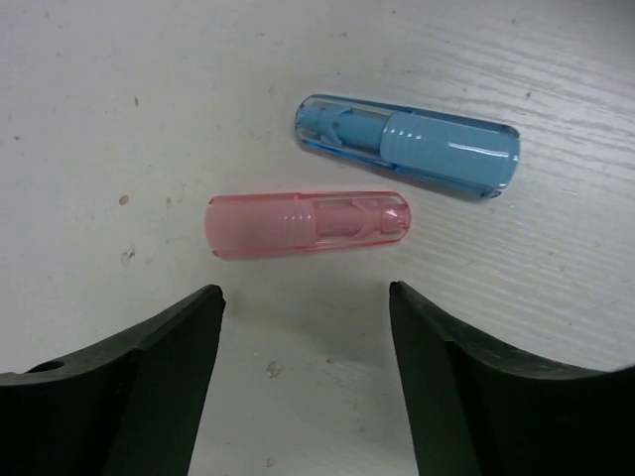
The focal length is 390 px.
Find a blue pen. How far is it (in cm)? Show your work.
Location: (466, 154)
Opposite edges: (296, 123), (516, 165)
Size in the image = √((516 − 296)² + (165 − 123)²) = 224 px
Real size ≈ 8.6 cm
Depth = focal length × real size / size in the image = 390 × 8.6 / 224 = 15.0 cm
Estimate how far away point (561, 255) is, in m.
0.15
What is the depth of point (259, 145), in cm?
17.0
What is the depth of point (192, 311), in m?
0.12
